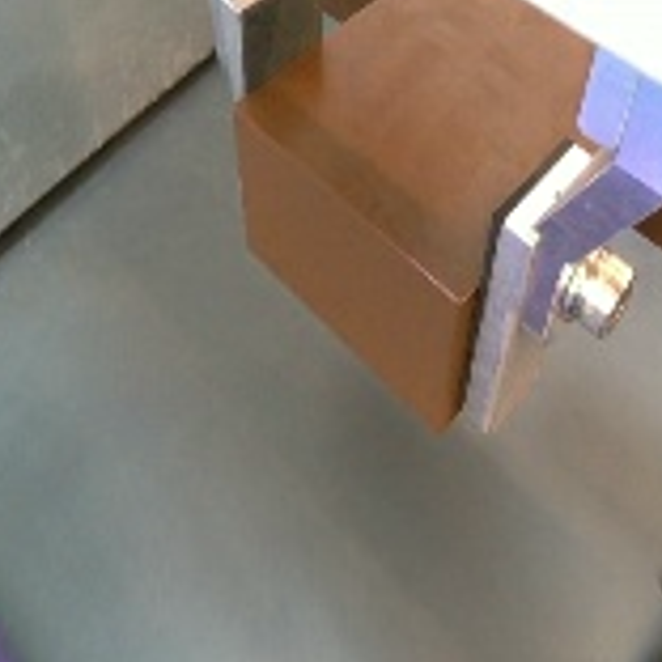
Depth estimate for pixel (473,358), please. 132 mm.
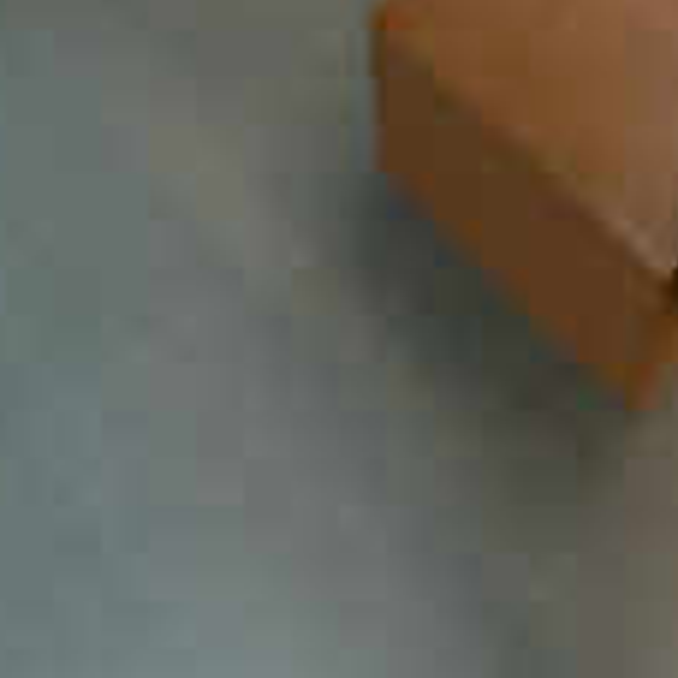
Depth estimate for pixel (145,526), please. 150 mm.
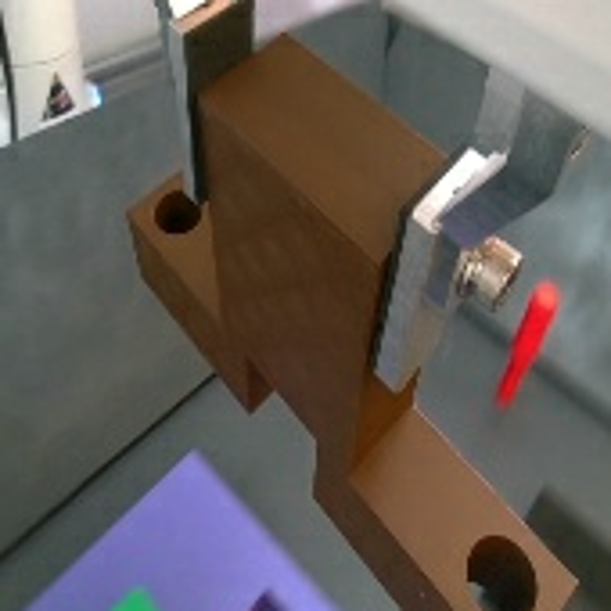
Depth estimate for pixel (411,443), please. 182 mm.
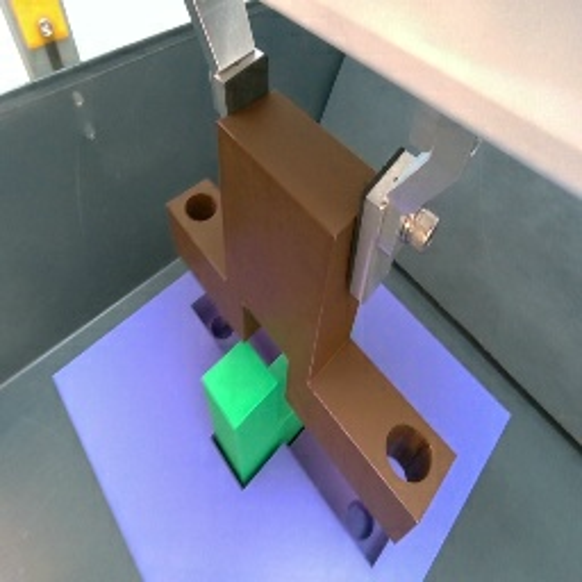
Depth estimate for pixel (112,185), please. 302 mm.
